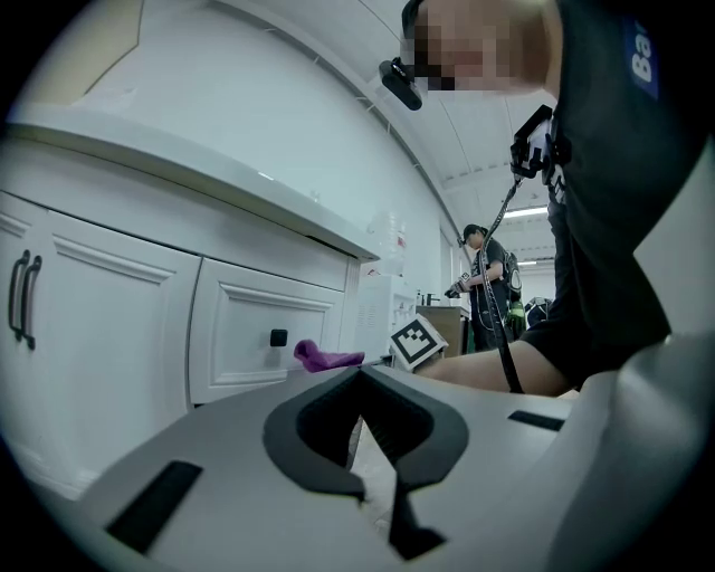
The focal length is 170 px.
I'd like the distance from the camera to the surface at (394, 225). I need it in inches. ~43.8 inches
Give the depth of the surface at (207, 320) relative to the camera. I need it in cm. ~19.9 centimetres
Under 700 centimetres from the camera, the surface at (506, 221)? Yes
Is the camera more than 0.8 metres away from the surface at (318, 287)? No
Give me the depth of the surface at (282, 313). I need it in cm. ~29.4 centimetres
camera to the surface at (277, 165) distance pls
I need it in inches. ~29.1 inches
